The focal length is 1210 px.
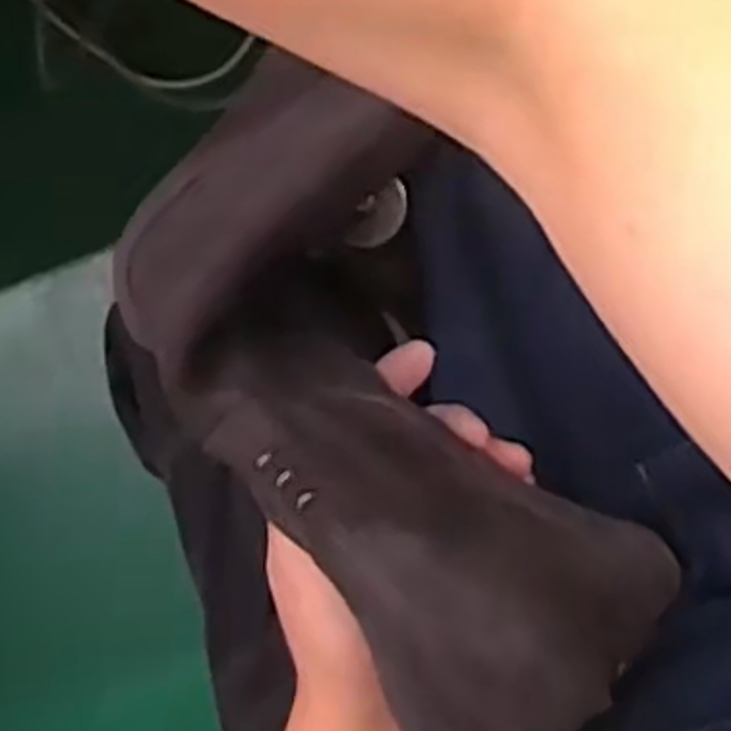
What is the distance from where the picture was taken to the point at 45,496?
119.6 cm

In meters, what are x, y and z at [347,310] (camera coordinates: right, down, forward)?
(-0.010, -0.029, 0.647)

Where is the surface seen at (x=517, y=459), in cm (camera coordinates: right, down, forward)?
(6.0, 3.7, 47.1)

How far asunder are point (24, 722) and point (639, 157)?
1.127 m

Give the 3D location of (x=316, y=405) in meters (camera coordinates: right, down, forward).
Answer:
(-0.016, 0.013, 0.396)

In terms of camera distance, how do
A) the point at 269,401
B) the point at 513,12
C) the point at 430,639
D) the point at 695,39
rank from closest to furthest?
the point at 695,39 < the point at 513,12 < the point at 430,639 < the point at 269,401

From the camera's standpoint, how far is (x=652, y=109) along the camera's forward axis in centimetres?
20.1

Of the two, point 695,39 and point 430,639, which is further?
point 430,639

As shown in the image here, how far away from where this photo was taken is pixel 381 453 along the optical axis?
393 mm

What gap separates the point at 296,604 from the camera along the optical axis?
1.476 feet

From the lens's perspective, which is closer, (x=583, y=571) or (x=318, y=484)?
(x=318, y=484)

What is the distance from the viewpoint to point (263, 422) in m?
0.368

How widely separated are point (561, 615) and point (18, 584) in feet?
3.040

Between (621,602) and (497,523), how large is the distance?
0.049 meters

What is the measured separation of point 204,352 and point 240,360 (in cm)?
1.5

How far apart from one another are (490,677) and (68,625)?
0.949m

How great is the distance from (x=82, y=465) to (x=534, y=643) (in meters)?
0.930

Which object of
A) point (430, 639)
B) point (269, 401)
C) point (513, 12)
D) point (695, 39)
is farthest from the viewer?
point (269, 401)

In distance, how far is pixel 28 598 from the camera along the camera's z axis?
1.194m

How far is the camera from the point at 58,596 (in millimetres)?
1204

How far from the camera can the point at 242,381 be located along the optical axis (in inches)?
14.90

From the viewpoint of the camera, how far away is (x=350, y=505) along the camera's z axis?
1.194 feet
